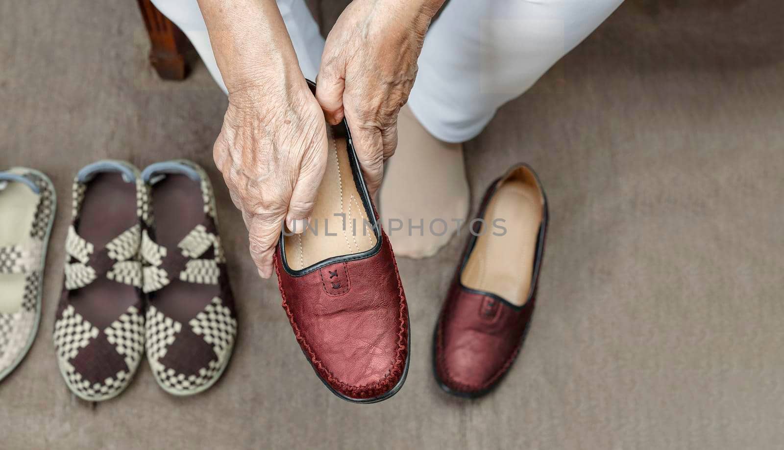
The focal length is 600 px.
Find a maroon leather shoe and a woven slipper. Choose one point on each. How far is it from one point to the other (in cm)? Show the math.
Maroon leather shoe: pixel (345, 286), depth ≈ 43.9 cm
Woven slipper: pixel (104, 283), depth ≈ 61.9 cm
Offset across the image ≈ 26.4 cm
Depth offset = 61.9 - 43.9 = 18.0 cm
Distance = √(offset across the image² + depth offset²) = √(26.4² + 18.0²) = 32.0 cm
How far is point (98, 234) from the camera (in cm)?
63.7
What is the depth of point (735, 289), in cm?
67.9
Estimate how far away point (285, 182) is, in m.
0.428
